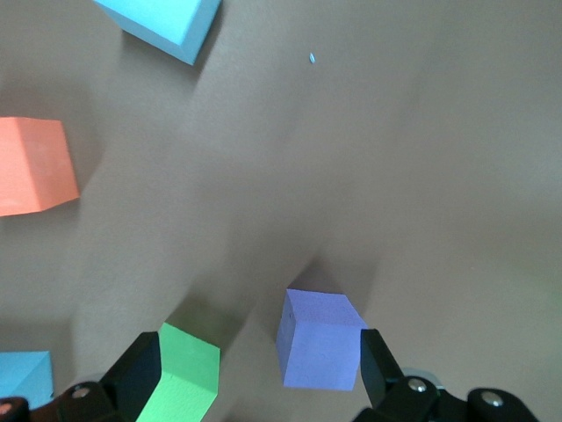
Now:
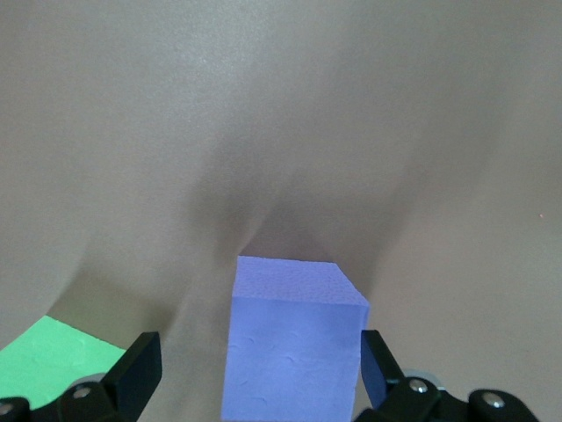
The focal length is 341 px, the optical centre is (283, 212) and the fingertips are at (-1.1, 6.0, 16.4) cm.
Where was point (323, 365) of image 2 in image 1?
[340, 358]
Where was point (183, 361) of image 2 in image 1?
[249, 352]
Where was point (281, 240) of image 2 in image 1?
[312, 279]
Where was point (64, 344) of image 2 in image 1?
[179, 340]
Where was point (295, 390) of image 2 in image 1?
[324, 372]
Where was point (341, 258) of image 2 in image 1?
[348, 291]
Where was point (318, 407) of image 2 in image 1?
[335, 380]
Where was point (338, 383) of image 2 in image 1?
[347, 368]
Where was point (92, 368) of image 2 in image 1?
[199, 356]
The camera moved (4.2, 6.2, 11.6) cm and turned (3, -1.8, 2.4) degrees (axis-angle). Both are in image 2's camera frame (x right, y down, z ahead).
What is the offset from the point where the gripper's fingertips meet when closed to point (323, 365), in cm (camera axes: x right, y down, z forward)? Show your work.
Same point in image 1: (340, 358)
Lens distortion: small
Corrected for the turn = (340, 358) rotated by (-3, 1.8, -2.4) degrees = (359, 378)
Shift in x = 359 - 323 = 36 px
Pixels from centre = 359 - 283 = 76 px
Depth = (focal length * move right - pixels from centre * move ahead) / shift = (341 * 4.2 - 76 * 11.6) / 36 = (1432.2 - 881.6) / 36 = 550.6 / 36 = 15.3 cm
Right of the camera = (x - centre x) * depth / focal length = (323 - 283) * 15.3 / 341 = 1.8 cm
Down from the camera = (y - centre y) * depth / focal length = (365 - 212) * 15.3 / 341 = 6.9 cm
From the fingertips = (right, down, depth) - fingertips = (1.8, 6.9, 15.3) - (-1.1, 6.0, 16.4) = (2.9, 0.9, -1.1) cm
Between the fingers? maybe
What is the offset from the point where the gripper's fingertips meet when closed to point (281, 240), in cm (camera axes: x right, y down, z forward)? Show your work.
Same point in image 1: (312, 279)
Lens distortion: small
Corrected for the turn = (312, 279) rotated by (-3, 1.8, -2.4) degrees = (326, 296)
Shift in y = 296 - 240 = 56 px
Pixels from centre = 296 - 212 = 84 px
Depth = (focal length * move down - pixels from centre * move ahead) / shift = (341 * 6.2 - 84 * 11.6) / 56 = (2114.2 - 974.4) / 56 = 1139.8 / 56 = 20.4 cm
Right of the camera = (x - centre x) * depth / focal length = (281 - 283) * 20.4 / 341 = -0.1 cm
Down from the camera = (y - centre y) * depth / focal length = (240 - 212) * 20.4 / 341 = 1.7 cm
From the fingertips = (right, down, depth) - fingertips = (-0.1, 1.7, 20.4) - (-1.1, 6.0, 16.4) = (1.0, -4.3, 4.0) cm
Between the fingers? no
